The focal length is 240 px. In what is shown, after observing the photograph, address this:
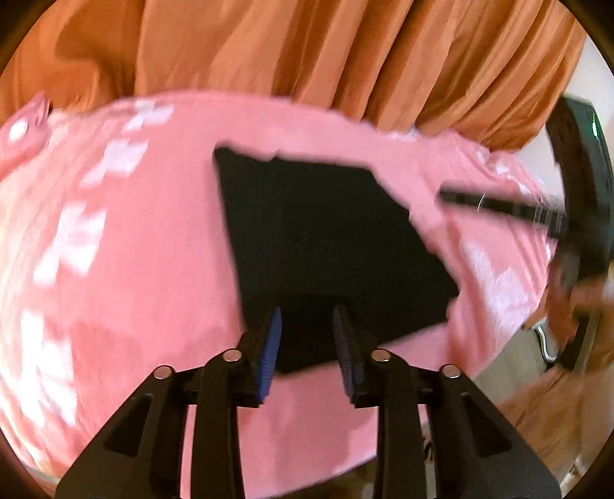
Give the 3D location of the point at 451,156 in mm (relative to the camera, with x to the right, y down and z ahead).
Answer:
(449, -293, 589)

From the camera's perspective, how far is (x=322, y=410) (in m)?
0.15

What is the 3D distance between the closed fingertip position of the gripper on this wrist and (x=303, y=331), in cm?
5.6

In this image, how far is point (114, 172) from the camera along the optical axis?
0.722 feet

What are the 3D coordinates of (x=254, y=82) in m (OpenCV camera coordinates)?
(-0.106, -0.339, 0.378)

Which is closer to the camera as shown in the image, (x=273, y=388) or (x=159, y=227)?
(x=273, y=388)

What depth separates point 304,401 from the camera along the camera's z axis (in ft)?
0.49

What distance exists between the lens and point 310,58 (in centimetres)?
35.9

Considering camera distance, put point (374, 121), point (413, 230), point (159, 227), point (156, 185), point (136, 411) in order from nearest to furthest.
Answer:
1. point (136, 411)
2. point (159, 227)
3. point (156, 185)
4. point (413, 230)
5. point (374, 121)

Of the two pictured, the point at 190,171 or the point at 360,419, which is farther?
the point at 190,171

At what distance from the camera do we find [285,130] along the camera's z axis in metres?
0.37

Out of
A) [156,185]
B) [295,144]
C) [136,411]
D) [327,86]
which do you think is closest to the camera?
[136,411]

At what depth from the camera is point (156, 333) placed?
14.5cm

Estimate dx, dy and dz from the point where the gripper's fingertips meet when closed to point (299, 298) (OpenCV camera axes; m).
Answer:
(-0.006, 0.005, 0.064)

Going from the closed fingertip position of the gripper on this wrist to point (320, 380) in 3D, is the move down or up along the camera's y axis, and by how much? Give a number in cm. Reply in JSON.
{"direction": "down", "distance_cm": 6.4}

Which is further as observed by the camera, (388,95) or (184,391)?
(388,95)

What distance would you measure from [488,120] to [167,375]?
3.614 feet

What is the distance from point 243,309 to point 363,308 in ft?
0.35

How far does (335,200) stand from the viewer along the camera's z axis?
282 millimetres

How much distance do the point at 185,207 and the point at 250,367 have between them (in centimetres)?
20.2

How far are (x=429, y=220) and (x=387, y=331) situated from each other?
216 millimetres

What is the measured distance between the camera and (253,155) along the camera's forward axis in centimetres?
29.6

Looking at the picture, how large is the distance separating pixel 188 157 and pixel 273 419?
1.017ft

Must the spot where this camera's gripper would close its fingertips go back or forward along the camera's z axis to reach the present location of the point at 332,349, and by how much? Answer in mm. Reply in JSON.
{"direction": "forward", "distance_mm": 45}

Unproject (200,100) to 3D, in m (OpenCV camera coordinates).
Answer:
(-0.207, -0.293, 0.355)

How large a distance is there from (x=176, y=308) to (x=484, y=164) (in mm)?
1070

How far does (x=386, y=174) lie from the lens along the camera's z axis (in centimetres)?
37.3
